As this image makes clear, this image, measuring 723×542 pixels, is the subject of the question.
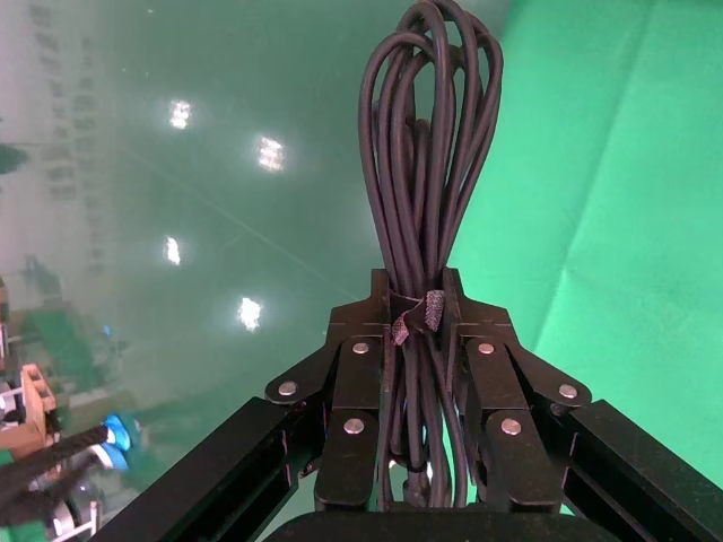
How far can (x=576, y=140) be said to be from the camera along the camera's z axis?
0.36 meters

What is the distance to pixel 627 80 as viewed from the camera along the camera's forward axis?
0.33 m

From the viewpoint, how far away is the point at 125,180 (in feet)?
2.76

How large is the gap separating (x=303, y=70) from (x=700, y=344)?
17.24 inches

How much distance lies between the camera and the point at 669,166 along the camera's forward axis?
325 mm

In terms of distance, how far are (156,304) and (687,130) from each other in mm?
804

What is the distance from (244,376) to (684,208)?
0.58 metres

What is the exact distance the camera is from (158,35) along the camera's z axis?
0.69 metres

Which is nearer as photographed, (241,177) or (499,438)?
(499,438)

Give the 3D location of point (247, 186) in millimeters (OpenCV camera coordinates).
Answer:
(-139, -103, 615)

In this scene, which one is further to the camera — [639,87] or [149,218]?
[149,218]

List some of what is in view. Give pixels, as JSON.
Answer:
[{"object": "data cable", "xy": [432, 136]}]

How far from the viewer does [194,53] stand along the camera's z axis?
0.64 m

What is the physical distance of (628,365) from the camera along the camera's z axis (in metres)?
0.37

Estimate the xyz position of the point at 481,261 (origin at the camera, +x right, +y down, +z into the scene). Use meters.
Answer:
(0.109, -0.009, 0.440)

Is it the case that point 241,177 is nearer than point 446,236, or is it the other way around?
point 446,236

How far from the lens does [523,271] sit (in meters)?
0.41

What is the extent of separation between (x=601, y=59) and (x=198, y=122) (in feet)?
1.66
